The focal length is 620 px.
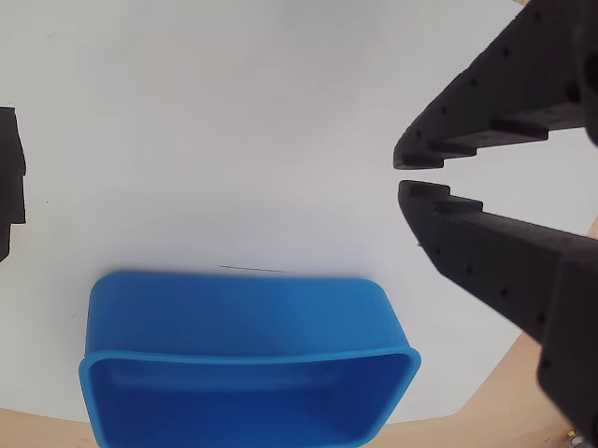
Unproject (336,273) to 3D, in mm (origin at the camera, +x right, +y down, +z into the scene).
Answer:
(9, 28, 334)

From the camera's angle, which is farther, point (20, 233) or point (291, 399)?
point (291, 399)

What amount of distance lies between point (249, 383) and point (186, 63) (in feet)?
0.732

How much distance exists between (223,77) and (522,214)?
0.591ft

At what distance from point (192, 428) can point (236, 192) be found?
155mm

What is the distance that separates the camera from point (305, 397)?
39.7 cm

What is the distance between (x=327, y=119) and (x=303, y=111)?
1.2 centimetres

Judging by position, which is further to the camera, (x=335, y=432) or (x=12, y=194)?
(x=335, y=432)

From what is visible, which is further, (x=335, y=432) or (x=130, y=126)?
(x=335, y=432)

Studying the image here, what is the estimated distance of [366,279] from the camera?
343 millimetres

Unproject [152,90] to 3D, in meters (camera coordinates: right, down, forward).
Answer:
(-0.066, -0.052, 0.237)

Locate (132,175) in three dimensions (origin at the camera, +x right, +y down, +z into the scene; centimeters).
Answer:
(-8.1, -2.0, 26.2)

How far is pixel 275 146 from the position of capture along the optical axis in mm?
268

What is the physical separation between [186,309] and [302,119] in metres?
0.099

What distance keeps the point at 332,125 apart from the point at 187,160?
0.064 meters

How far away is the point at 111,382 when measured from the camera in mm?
350

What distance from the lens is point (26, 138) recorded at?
0.239 metres

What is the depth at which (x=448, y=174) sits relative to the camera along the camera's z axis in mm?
298

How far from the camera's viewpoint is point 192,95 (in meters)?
0.242

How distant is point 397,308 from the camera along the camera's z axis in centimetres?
36.9

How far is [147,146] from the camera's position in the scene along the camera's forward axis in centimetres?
25.4
